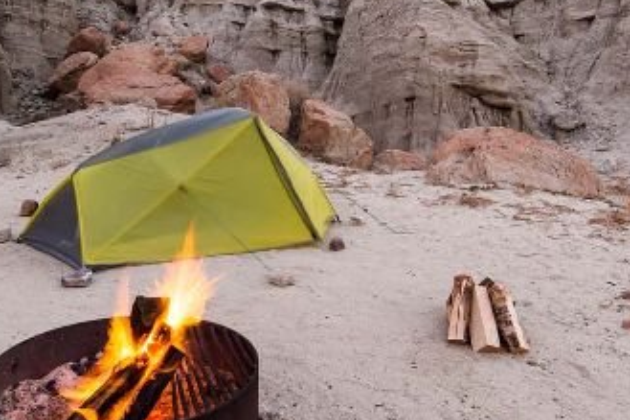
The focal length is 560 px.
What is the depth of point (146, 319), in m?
3.490
